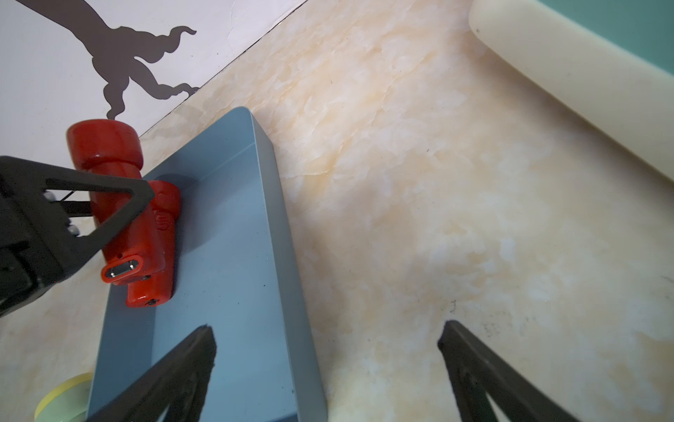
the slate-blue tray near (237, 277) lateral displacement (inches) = 3 to the left
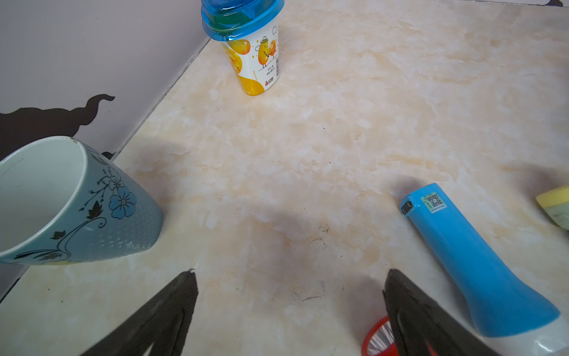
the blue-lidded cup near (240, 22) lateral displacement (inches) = 2 to the left
